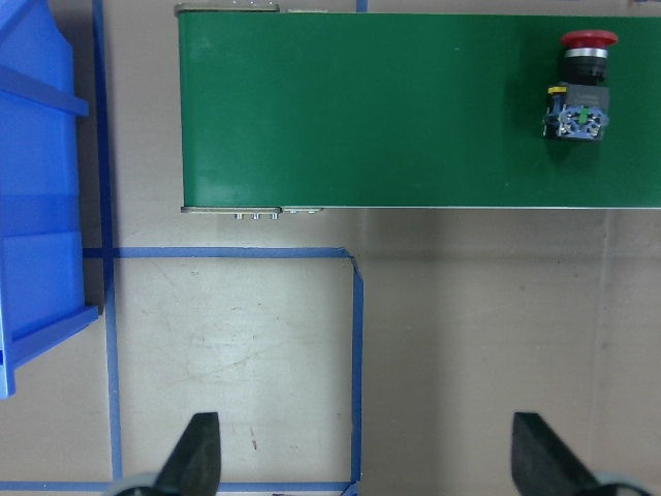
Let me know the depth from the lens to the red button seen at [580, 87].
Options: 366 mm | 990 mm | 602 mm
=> 366 mm
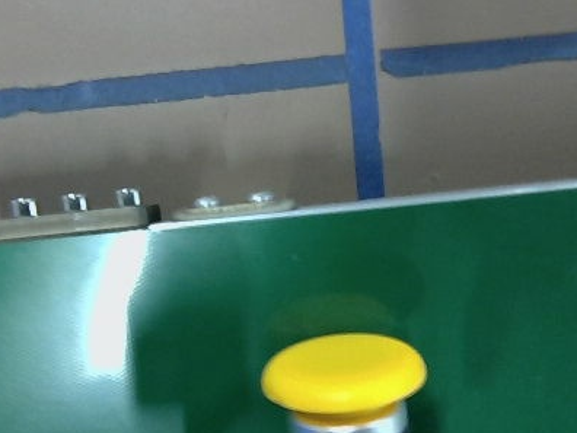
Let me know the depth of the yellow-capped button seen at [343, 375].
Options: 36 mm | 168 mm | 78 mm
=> 168 mm
